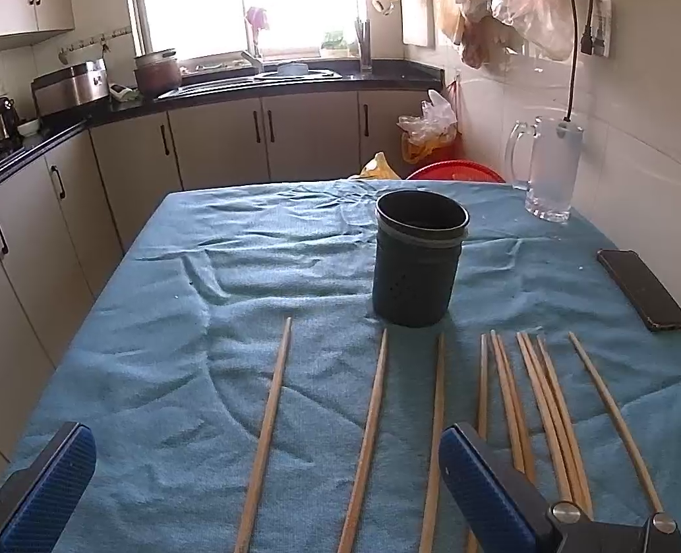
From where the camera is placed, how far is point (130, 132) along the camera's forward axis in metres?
1.387

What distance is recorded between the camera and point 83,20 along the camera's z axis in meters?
1.472

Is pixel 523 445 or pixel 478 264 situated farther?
pixel 478 264

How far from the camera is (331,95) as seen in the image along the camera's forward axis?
1.426 m

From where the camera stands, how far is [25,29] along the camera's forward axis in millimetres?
1084

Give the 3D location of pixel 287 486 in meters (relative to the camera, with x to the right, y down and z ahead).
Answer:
(-0.029, 0.132, 0.229)

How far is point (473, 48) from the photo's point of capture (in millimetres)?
1022

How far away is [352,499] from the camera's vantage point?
0.727ft

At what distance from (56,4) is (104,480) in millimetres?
2176

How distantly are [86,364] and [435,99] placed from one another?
1.290m

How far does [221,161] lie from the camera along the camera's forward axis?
1.518 meters

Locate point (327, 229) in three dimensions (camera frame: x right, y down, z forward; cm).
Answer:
(-1.5, -6.1, 52.3)

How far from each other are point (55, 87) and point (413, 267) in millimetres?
1640

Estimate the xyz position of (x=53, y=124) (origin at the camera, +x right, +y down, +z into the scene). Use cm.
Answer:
(-116.4, -67.7, 130.3)

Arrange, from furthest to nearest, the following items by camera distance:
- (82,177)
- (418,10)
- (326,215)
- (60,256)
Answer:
(418,10) → (82,177) → (60,256) → (326,215)

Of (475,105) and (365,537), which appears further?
(475,105)

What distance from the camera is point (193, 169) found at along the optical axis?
1521mm

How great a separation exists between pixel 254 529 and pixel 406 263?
8.96 inches

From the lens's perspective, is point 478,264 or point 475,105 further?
point 475,105

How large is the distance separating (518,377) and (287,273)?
0.257m

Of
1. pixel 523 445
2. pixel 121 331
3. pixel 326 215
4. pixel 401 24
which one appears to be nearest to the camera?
pixel 523 445

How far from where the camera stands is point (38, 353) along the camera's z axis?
38.47 inches

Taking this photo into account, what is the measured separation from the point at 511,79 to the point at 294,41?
1.316 meters
